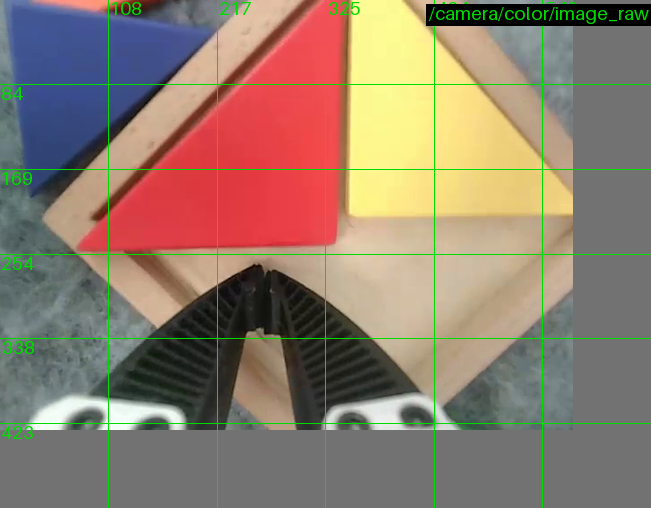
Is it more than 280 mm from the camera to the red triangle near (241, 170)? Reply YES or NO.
NO
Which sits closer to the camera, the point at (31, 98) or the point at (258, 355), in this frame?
the point at (31, 98)
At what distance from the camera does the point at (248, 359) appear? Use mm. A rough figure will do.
~137 mm
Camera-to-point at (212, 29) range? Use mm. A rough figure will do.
~133 mm
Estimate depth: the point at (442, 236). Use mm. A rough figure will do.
~132 mm
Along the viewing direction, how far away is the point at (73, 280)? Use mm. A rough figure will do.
~130 mm
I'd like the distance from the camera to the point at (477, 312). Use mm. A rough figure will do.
~134 mm
